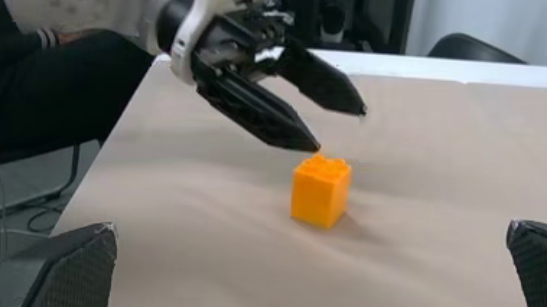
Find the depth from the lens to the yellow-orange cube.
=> Approximately 36.8 cm.
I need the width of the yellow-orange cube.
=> About 3.7 cm.
